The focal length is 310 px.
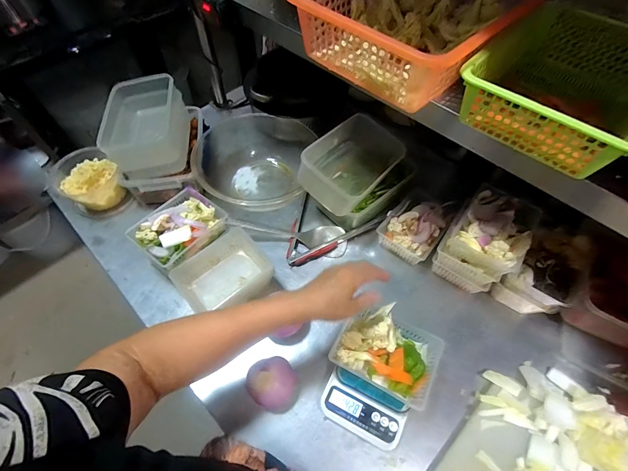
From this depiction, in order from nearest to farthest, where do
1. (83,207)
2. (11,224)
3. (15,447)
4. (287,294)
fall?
(15,447) → (287,294) → (83,207) → (11,224)

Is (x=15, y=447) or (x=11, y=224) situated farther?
(x=11, y=224)

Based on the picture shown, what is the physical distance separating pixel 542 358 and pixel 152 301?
0.784 meters

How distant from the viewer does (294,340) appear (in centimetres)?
57.9

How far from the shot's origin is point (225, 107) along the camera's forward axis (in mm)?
982

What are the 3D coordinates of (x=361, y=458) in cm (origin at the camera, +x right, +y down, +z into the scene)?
(7.5, 35.4, 49.6)

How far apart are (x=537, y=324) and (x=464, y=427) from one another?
286 millimetres

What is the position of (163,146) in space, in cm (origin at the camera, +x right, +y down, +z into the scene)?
(-32.7, -19.4, 68.0)

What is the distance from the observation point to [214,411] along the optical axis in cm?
54.3

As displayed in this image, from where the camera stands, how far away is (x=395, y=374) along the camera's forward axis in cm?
48.4

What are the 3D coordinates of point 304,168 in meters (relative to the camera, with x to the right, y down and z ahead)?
(-0.019, -0.133, 0.623)

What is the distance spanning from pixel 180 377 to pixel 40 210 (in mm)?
1447

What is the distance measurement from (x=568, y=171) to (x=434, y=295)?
1.116ft

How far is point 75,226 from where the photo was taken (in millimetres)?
717

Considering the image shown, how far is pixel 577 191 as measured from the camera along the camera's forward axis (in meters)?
0.663

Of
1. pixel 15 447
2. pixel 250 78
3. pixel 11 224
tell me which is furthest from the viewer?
pixel 11 224

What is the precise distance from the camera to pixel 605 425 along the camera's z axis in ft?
1.678

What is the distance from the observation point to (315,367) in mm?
564

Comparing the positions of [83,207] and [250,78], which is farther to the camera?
[250,78]

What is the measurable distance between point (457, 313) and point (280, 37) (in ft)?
2.759

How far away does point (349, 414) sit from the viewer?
515 millimetres

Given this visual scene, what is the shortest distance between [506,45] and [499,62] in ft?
0.086
